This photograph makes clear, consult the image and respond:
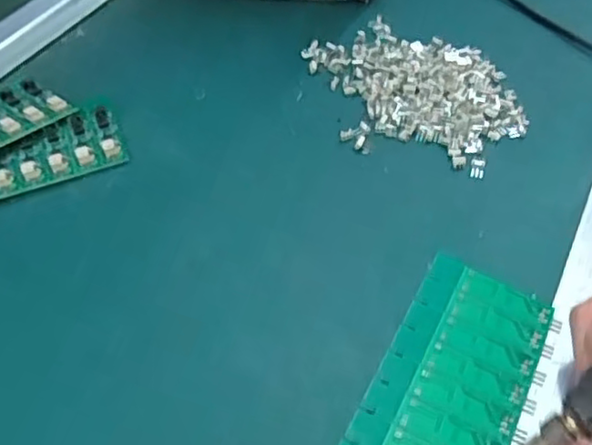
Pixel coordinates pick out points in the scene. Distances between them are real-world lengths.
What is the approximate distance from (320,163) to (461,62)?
0.121 meters

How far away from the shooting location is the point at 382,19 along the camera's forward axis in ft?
1.470

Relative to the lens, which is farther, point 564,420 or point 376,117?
point 376,117

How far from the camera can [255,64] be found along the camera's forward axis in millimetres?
438

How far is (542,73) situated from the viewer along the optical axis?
40.3 cm

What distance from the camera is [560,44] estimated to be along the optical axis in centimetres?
42.0

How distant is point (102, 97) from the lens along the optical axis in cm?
42.4

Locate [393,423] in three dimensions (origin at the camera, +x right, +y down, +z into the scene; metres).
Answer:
(0.042, 0.082, 0.275)

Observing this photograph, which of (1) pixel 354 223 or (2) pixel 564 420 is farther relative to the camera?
(1) pixel 354 223

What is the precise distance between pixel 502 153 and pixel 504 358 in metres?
0.132

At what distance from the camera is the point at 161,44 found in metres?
0.455

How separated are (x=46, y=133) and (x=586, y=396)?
0.329 meters

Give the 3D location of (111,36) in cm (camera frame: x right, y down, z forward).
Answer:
(-12.5, -13.0, 46.4)

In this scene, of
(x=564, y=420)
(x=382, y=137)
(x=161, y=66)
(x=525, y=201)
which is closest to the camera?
(x=564, y=420)

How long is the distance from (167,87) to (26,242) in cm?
12.8

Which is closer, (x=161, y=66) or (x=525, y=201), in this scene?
(x=525, y=201)

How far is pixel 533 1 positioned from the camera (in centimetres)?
44.8

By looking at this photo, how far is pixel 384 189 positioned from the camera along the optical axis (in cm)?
36.2

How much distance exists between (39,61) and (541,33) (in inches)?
13.43

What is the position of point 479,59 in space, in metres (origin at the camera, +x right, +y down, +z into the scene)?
(0.122, -0.108, 0.408)

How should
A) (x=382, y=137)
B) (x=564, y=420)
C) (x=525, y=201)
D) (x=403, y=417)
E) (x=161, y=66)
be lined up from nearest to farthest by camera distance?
(x=564, y=420) → (x=403, y=417) → (x=525, y=201) → (x=382, y=137) → (x=161, y=66)

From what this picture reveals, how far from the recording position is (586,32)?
0.418 meters

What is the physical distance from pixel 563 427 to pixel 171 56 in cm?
34.1
